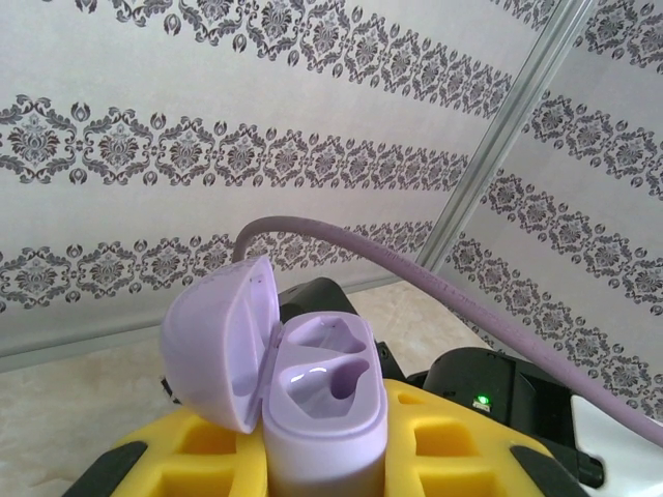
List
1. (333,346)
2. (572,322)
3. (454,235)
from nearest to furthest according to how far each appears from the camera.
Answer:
(333,346)
(572,322)
(454,235)

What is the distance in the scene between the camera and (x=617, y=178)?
22.49 inches

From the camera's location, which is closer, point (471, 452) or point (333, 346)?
point (471, 452)

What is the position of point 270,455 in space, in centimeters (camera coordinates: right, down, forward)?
(-0.8, 3.2, 6.4)

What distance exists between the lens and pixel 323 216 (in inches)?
22.21

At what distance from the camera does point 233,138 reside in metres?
0.408

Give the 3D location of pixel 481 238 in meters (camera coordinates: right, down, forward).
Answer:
(0.283, -0.024, 0.734)

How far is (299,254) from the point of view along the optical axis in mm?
579

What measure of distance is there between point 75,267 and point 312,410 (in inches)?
15.56

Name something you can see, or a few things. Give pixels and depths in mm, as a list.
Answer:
- lilac charging case [323, 409]: 72 mm

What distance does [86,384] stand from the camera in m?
0.378

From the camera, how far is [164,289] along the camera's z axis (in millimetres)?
469

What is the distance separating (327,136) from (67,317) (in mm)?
342

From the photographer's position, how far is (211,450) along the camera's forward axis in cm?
7.3

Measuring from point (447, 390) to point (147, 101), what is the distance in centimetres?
31.8

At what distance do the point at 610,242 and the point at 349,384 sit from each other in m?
0.654

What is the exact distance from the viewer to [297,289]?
0.739 feet

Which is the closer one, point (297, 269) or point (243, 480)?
point (243, 480)
